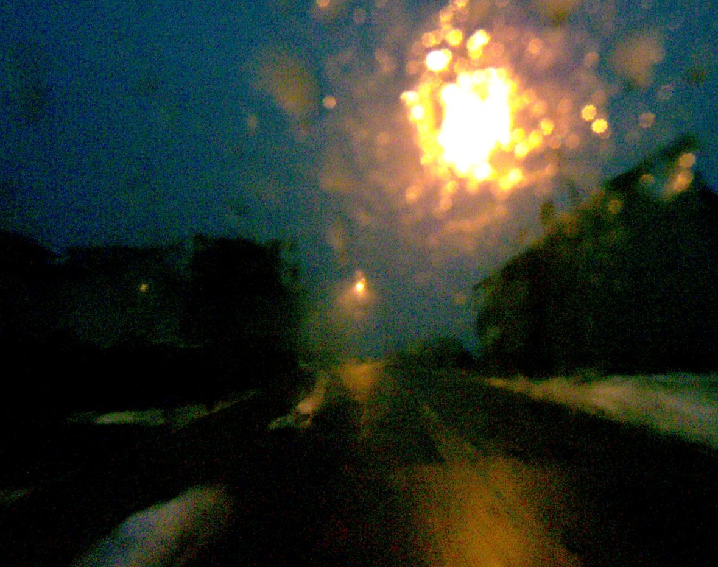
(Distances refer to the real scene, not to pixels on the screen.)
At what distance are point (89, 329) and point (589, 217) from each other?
26.9m

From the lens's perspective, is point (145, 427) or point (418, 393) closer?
point (145, 427)

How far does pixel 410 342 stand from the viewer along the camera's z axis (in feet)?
199

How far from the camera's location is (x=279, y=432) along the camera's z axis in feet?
32.4

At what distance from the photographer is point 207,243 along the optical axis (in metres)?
17.0

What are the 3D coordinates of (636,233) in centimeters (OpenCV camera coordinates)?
(1408, -247, 2768)

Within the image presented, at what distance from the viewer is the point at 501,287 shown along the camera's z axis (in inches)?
1357

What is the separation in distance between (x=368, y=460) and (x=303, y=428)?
260 centimetres

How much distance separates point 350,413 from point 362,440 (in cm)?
351

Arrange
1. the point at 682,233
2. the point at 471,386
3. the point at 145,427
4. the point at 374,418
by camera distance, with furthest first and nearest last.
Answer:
1. the point at 682,233
2. the point at 471,386
3. the point at 374,418
4. the point at 145,427

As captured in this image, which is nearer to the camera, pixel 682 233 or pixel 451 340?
pixel 682 233

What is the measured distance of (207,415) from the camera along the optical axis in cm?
1148

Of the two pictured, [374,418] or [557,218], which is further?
[557,218]

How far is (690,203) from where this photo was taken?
2780 cm

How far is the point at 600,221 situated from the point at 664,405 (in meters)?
18.7

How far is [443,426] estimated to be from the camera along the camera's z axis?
11049 mm

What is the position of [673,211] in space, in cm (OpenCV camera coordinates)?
(1603, -360, 2778)

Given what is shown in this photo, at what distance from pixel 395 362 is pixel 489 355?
62.9 feet

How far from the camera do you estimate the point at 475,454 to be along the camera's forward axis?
8.23 metres

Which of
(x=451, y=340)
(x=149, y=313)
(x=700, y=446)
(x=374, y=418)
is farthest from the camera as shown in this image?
(x=451, y=340)

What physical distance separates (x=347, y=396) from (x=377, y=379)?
9513 millimetres

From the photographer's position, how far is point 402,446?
8774 millimetres

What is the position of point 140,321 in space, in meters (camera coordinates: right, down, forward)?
(-12.98, 2.39, 33.97)
